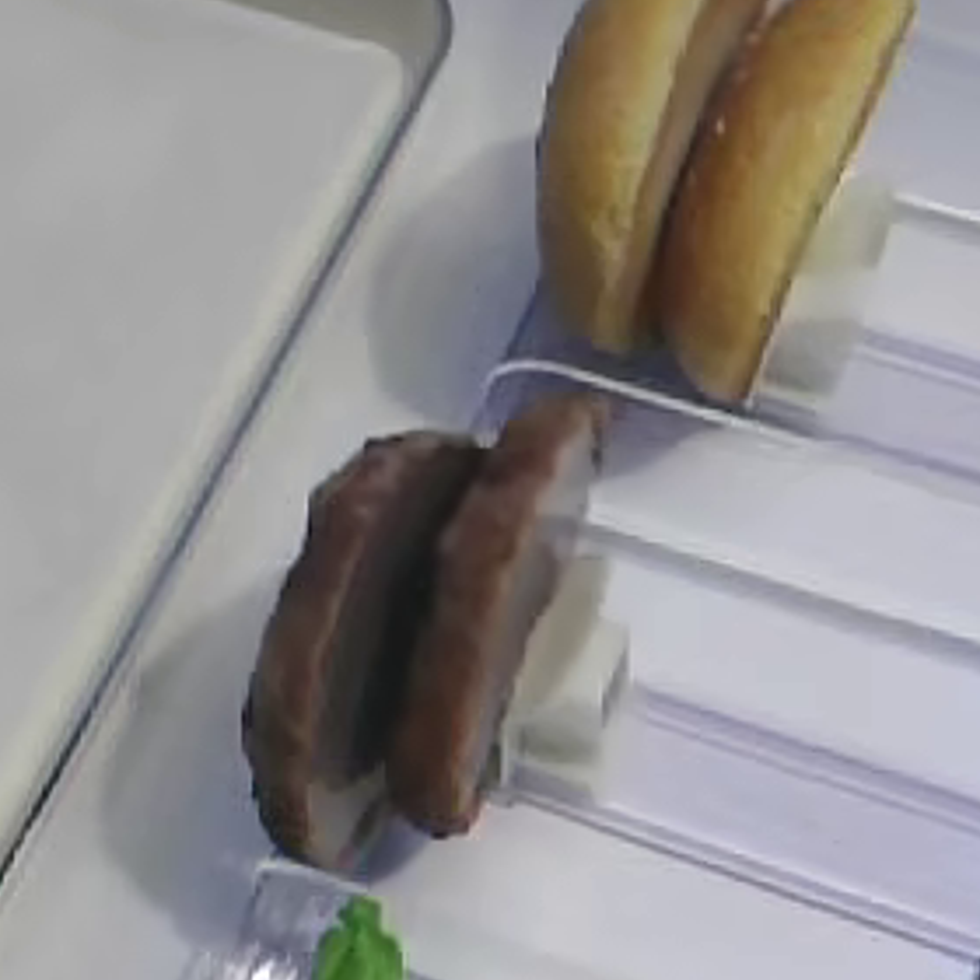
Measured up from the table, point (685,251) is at three inches.
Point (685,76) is four inches above the table.
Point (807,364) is one inch above the table.
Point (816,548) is zero inches above the table.
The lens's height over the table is fourteen inches.
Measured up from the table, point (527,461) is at four inches.
